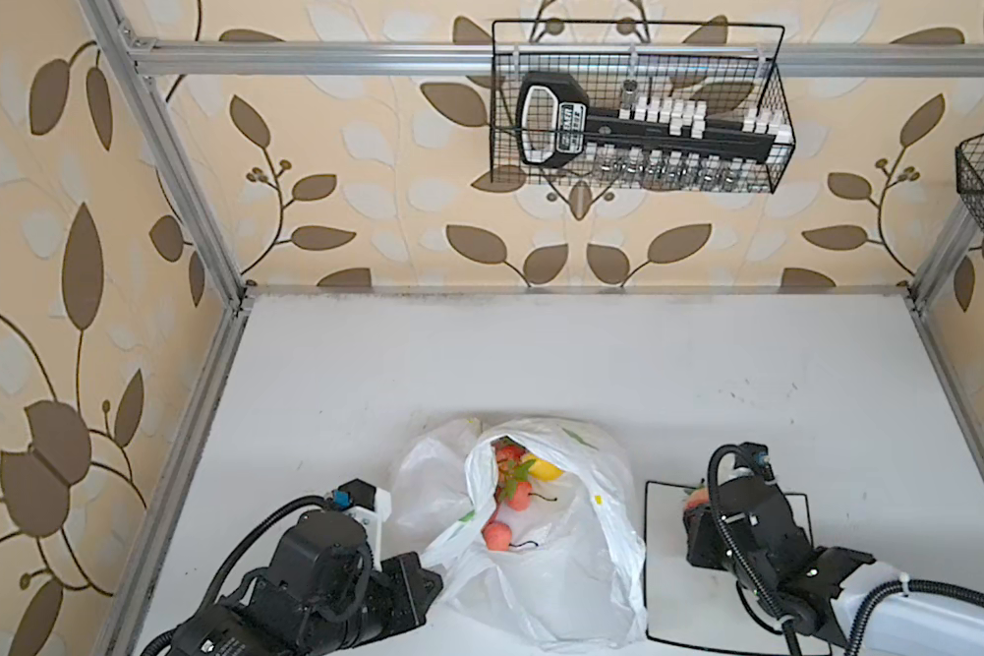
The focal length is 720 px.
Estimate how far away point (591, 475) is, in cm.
76.1
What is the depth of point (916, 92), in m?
0.983
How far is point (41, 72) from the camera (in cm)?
80.3
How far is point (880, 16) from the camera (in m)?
0.908
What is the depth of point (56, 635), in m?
0.828
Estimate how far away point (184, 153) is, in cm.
106.7
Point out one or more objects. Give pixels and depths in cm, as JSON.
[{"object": "black socket tool set", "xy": [641, 138], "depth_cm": 85.9}]
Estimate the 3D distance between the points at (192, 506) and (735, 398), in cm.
79.4
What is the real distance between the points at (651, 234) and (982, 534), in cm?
63.4
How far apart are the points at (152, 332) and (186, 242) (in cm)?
17.7
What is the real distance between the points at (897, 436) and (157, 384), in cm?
106.2
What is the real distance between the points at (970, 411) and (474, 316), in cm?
80.2
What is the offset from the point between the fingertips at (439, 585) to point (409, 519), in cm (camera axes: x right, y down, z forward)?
-4.5, -5.0, 8.2
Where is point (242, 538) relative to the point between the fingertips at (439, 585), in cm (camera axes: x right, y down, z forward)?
-18.3, -6.1, -5.0
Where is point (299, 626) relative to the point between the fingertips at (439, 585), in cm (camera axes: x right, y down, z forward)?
-7.9, -3.1, -20.3
